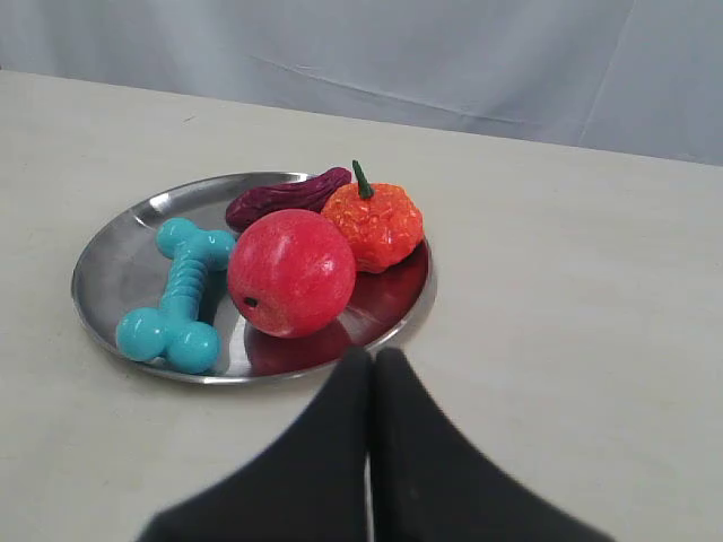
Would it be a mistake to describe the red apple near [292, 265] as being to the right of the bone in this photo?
No.
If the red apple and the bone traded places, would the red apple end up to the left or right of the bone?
Left.
